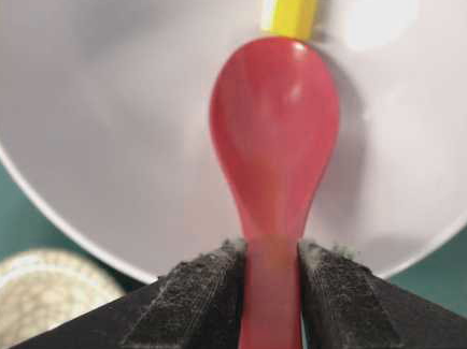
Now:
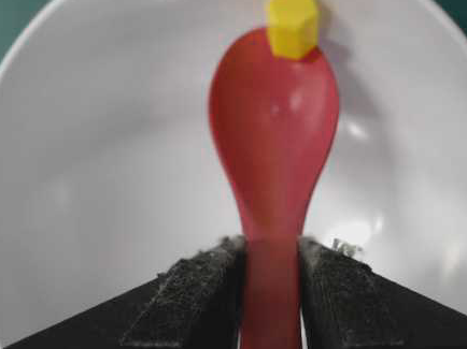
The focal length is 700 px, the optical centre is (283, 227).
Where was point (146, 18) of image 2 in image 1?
out of view
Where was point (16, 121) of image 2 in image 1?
out of view
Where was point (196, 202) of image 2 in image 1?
out of view
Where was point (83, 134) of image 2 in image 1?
out of view
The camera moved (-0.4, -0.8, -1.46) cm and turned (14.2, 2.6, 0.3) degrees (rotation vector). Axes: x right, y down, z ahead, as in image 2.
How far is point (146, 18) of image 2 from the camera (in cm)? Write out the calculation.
Same point in image 1: out of view, so can't triangulate
Depth ≈ 20.2 cm
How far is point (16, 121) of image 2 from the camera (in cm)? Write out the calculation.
Same point in image 1: out of view, so can't triangulate
Depth ≈ 19.5 cm
